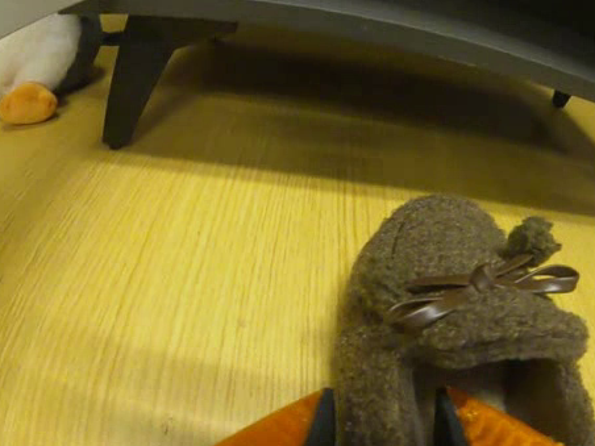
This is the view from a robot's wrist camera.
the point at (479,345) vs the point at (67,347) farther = point at (67,347)
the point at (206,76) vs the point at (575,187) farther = point at (206,76)
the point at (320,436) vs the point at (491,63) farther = point at (491,63)
